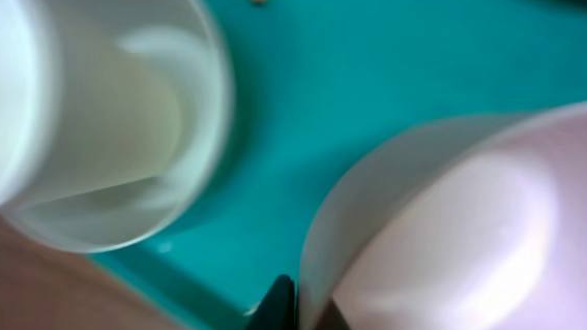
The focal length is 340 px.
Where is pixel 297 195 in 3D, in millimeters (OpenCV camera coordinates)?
(2, 15, 163)

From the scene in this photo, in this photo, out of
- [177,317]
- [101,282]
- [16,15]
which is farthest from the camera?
[101,282]

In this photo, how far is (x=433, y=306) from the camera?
0.422 feet

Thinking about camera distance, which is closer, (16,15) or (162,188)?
(16,15)

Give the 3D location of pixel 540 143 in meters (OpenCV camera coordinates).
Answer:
(0.090, -0.008, 0.120)

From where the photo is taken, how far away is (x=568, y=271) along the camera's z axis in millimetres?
122

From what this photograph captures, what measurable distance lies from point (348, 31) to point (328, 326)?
0.449ft

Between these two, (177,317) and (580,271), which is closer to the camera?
(580,271)

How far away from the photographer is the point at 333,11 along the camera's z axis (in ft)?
0.533

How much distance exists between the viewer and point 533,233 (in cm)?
12.5

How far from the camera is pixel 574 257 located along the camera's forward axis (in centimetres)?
12.2

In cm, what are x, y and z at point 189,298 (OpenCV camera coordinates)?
(-5.2, 6.7, 16.7)

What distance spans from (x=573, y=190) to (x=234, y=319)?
154 mm

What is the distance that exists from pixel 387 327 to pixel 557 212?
7.7 centimetres

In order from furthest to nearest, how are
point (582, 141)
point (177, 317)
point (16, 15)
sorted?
1. point (177, 317)
2. point (582, 141)
3. point (16, 15)

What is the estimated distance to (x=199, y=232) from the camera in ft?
0.570

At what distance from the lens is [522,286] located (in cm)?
12.7

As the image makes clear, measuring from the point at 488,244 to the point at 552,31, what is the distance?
0.096m

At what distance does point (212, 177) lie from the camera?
17.3 centimetres

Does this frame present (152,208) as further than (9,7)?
Yes

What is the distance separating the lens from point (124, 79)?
117 mm

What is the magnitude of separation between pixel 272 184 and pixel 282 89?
0.047m

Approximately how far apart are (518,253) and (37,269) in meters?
0.252
